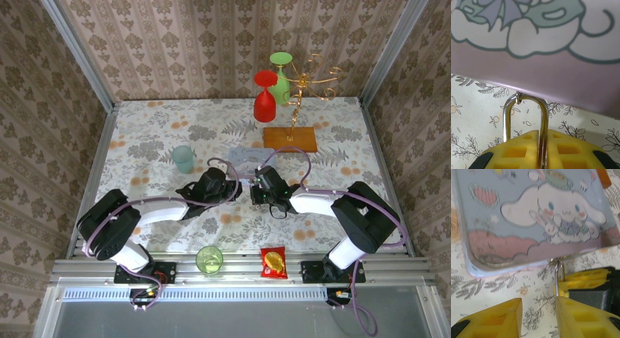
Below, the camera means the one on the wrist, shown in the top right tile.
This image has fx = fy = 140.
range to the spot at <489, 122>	4.9 in.
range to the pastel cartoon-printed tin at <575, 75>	1.2 in.
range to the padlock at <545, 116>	3.3 in.
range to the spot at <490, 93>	5.0 in.
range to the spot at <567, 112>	4.0 in.
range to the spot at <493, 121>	4.8 in.
